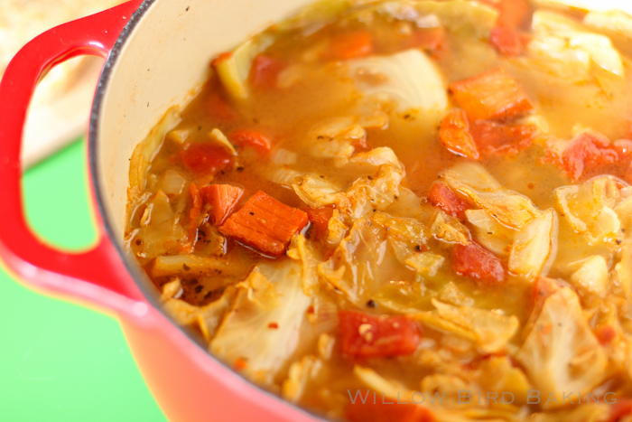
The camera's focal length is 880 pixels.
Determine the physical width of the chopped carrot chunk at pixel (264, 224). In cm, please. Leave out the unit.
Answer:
2.1
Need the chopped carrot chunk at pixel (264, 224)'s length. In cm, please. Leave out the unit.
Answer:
3.1
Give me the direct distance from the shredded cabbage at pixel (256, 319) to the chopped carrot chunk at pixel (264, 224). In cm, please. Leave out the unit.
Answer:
4.2
